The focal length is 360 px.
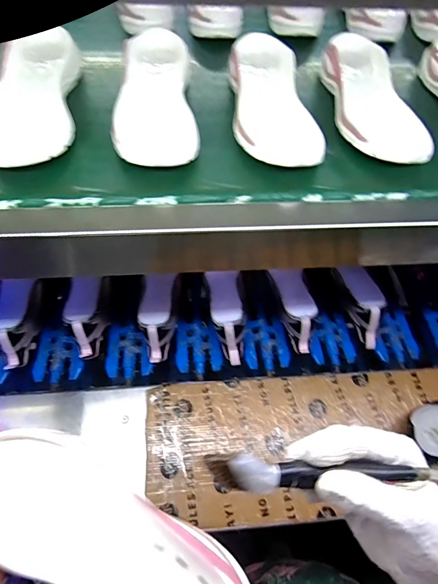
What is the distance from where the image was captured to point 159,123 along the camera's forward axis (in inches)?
16.41

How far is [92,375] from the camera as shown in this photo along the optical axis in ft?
2.91

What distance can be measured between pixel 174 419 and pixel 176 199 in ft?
1.30

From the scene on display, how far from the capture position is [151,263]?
729 mm

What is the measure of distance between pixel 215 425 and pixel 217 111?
0.49 m

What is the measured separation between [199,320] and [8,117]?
0.48 metres

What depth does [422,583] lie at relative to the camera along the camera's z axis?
248 millimetres

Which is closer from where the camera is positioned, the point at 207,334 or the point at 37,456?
the point at 37,456

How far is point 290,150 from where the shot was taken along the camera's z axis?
1.356 ft

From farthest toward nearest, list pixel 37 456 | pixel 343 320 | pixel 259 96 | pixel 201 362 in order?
pixel 343 320, pixel 201 362, pixel 259 96, pixel 37 456

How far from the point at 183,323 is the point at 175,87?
1.491ft

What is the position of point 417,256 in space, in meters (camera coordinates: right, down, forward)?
(0.404, -0.073, 0.737)

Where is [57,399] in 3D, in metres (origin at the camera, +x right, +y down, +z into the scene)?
(-0.294, 0.196, 0.659)

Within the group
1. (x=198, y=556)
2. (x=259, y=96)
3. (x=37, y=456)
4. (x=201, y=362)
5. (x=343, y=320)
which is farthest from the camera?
(x=343, y=320)

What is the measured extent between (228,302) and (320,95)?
0.37m

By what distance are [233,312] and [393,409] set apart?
0.34 metres

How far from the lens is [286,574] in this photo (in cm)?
56.7

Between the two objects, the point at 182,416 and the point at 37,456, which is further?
the point at 182,416

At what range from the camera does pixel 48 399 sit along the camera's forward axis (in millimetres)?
662

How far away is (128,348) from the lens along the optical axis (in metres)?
0.71

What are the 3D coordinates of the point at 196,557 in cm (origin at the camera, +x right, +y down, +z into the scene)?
(-1.6, 19.1, 26.0)

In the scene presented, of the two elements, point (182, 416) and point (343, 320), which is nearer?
point (182, 416)

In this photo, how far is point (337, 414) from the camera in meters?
0.65
